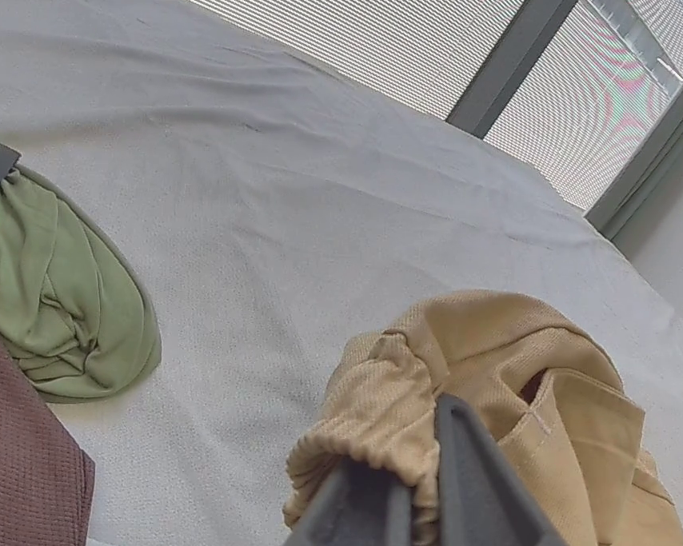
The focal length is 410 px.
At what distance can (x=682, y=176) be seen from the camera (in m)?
1.570

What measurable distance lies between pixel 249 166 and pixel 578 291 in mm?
604

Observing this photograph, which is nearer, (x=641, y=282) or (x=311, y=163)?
(x=311, y=163)

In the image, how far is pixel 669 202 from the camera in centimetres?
163.8

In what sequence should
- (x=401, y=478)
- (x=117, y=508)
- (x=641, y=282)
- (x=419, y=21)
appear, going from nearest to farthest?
(x=401, y=478), (x=117, y=508), (x=641, y=282), (x=419, y=21)

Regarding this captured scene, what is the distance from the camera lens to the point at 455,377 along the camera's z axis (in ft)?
0.332

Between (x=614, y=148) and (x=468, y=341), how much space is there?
210.8cm

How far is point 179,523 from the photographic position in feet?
0.632

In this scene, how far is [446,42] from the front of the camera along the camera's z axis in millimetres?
1222

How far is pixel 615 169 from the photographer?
5.830 feet

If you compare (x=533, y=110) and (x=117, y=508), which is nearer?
(x=117, y=508)

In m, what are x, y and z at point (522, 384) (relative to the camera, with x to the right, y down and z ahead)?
(0.047, 0.031, 0.105)

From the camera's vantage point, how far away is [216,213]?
37.0 cm

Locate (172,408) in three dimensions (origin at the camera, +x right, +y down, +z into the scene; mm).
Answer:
(-97, 79, 235)

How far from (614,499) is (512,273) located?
502mm

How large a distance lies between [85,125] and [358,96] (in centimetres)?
74.2

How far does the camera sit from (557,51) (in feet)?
4.064

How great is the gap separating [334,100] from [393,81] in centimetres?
56.2

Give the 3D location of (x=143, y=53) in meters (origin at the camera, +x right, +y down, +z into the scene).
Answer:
(-0.291, -0.293, 0.512)

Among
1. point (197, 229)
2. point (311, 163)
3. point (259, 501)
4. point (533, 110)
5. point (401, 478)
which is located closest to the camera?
point (401, 478)

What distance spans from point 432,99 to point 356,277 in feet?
3.906

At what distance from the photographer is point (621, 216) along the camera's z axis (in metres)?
1.770
